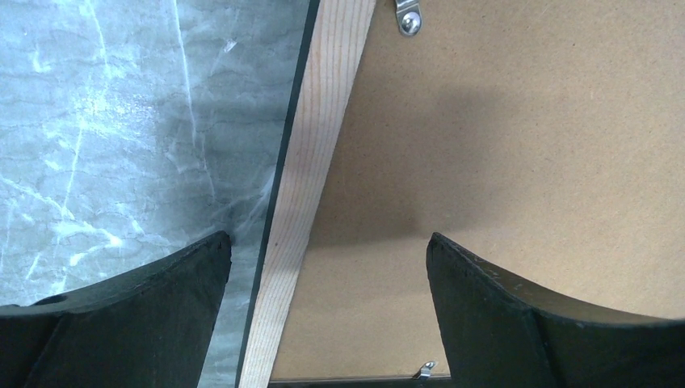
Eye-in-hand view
Query: Is the camera more than 9 centimeters away from the point at (561, 138)?
Result: Yes.
Query: What's the straight distance from the point at (286, 280) over to the point at (561, 138) in cm? Round it.
Result: 14 centimeters.
Query: From where the camera sits, does the point at (189, 143) lie nearer than the point at (286, 280)?
Result: Yes.
Query: For this image, determine the depth of the point at (145, 90). Give it in cm. Round it.
Result: 11 centimeters.
Query: How distant is the point at (189, 143) from the point at (603, 302) in cm? Round it.
Result: 27 centimeters.
Query: Find the depth of the point at (154, 310). Give it in cm. Round it.
Result: 9 centimeters.
